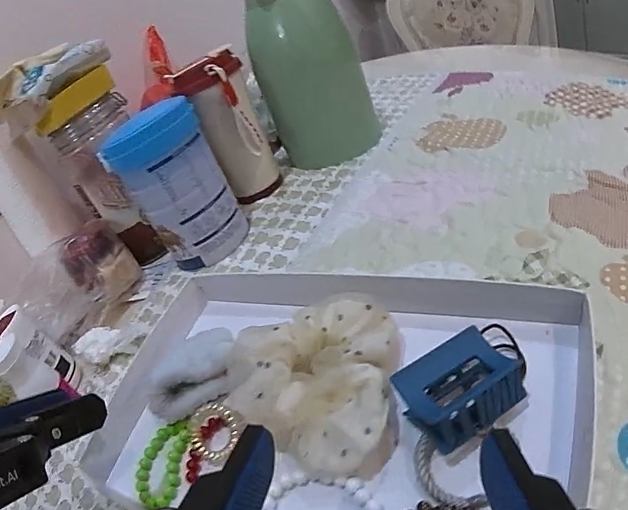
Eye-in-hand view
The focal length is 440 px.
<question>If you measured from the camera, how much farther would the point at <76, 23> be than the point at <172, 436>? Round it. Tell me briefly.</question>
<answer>Around 24 cm deeper.</answer>
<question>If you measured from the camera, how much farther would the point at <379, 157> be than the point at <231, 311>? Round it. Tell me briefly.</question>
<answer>Around 13 cm deeper.</answer>
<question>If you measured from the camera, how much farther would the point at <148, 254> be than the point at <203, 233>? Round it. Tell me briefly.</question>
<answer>Around 8 cm deeper.</answer>
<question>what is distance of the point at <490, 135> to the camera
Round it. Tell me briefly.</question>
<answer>The point at <490, 135> sits about 48 cm away.</answer>
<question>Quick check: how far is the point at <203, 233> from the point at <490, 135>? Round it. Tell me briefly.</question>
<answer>About 35 cm apart.</answer>
